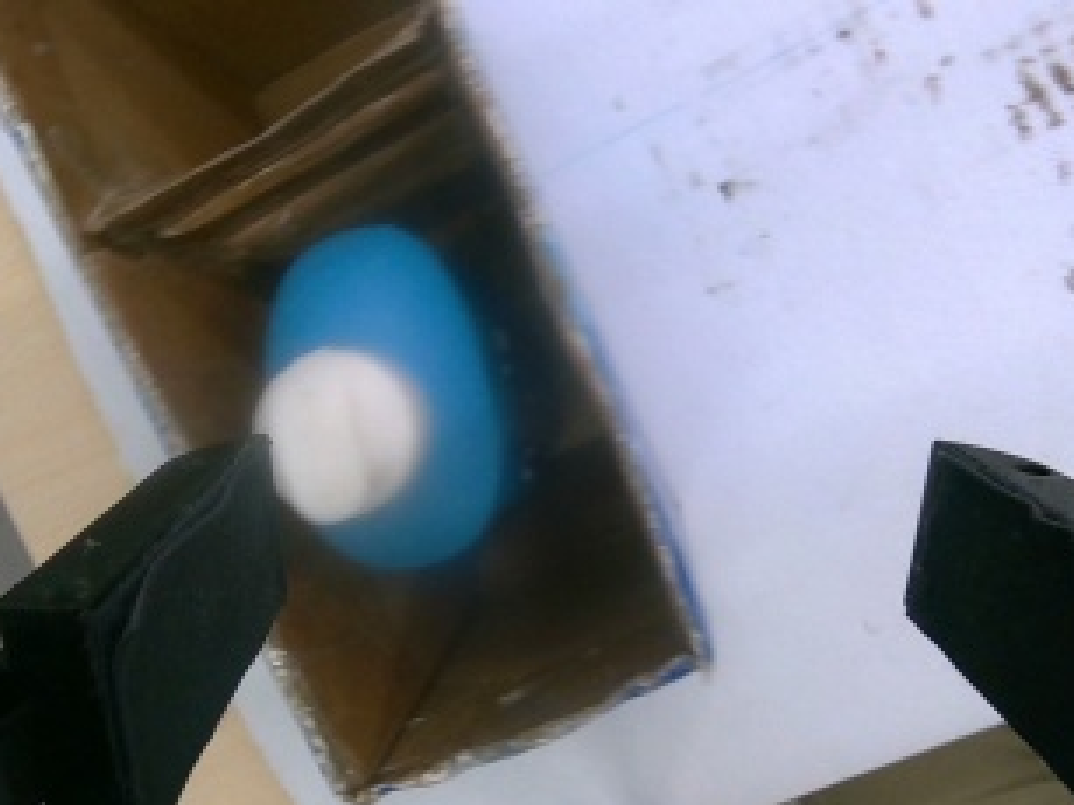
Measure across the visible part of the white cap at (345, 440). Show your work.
Real size ≈ 3.2 cm
Opposite edges: (320, 353), (367, 514)
Apparent size = √((367 - 320)² + (514 - 353)²) = 168 px
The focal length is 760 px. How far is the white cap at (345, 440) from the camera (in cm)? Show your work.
Depth = focal length × real size / apparent size = 760 × 3.2 / 168 = 14.5 cm
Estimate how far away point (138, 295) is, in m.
0.19
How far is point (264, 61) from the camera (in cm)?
31.8
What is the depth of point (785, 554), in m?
0.33
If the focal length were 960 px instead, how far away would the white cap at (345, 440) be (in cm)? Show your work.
Depth = focal length × real size / apparent size = 960 × 3.2 / 168 = 18.3 cm
